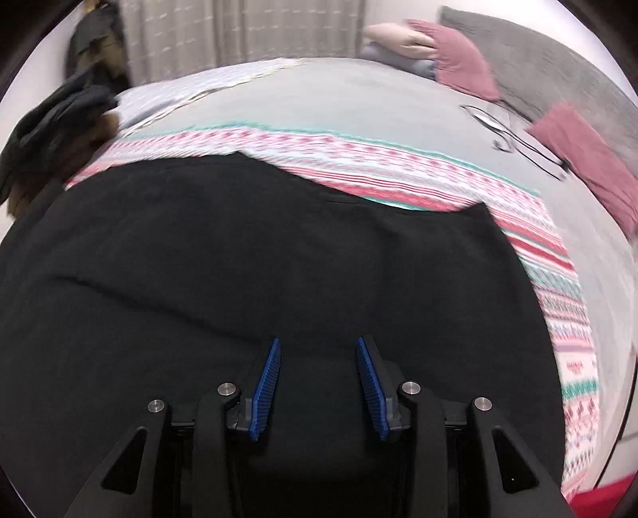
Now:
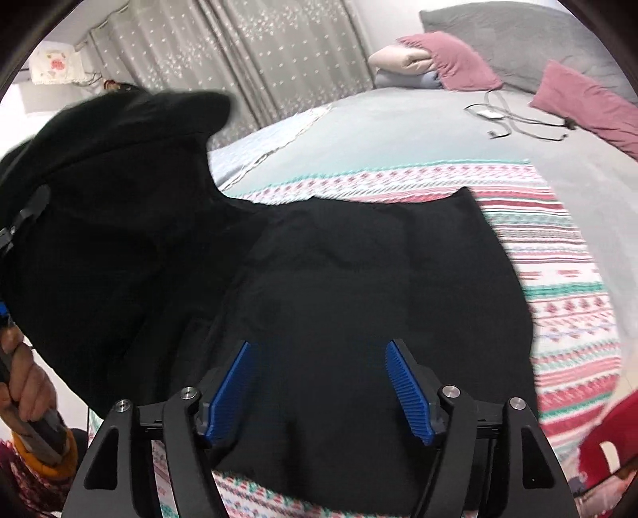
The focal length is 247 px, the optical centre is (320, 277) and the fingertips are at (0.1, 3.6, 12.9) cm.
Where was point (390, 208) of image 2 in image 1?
[373, 206]
